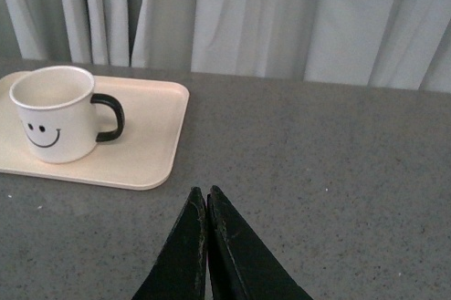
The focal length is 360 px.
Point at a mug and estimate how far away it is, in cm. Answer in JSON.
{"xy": [73, 125], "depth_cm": 40.2}
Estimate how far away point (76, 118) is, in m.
0.398
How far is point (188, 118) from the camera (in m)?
0.521
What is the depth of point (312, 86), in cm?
59.8
